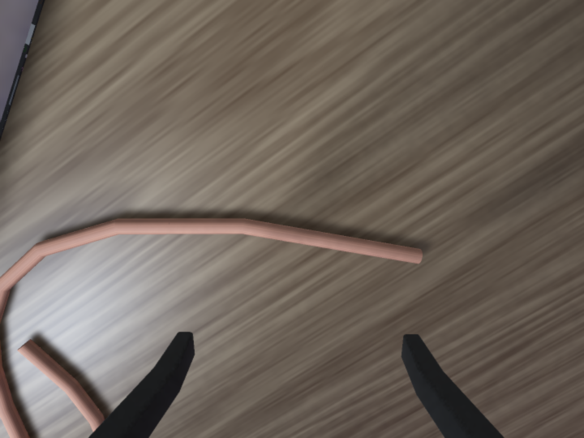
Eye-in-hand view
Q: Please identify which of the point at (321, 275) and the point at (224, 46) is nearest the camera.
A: The point at (224, 46).
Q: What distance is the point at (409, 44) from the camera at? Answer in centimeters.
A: 15.5 centimetres.
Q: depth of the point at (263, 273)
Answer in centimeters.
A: 18.1 centimetres.
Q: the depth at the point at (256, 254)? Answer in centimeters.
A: 17.8 centimetres.
